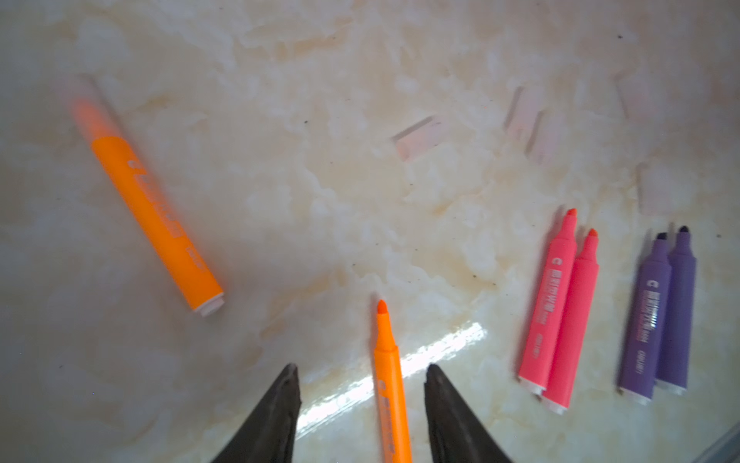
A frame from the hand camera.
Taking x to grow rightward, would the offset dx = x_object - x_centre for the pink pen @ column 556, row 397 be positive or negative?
Positive

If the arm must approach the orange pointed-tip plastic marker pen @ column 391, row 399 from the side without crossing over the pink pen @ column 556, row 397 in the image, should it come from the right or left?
Left

